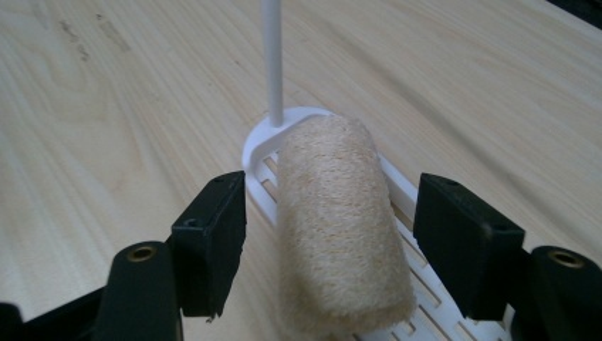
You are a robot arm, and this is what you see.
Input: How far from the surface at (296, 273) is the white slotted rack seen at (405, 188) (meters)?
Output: Roughly 0.079 m.
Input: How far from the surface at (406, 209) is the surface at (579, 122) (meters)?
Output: Roughly 0.144 m.
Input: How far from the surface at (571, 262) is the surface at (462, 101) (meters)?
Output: Roughly 0.166 m.
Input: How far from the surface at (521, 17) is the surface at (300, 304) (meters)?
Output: Roughly 0.290 m.
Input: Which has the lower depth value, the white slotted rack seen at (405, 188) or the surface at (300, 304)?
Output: The surface at (300, 304) is nearer the lens.
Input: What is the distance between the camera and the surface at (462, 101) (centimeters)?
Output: Close to 20.6 cm.
